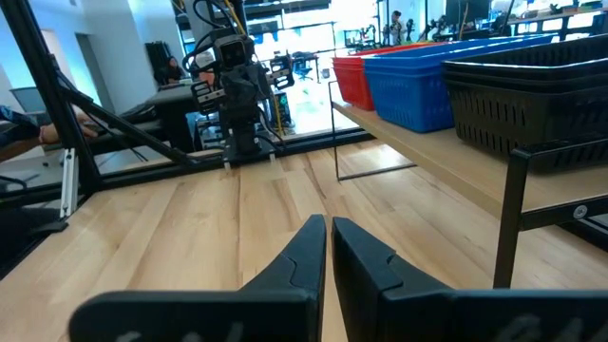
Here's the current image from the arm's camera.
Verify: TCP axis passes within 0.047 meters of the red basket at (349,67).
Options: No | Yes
No

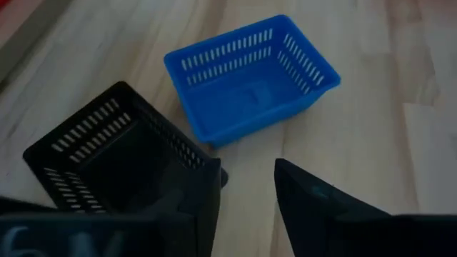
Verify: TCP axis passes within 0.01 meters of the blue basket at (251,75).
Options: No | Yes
No

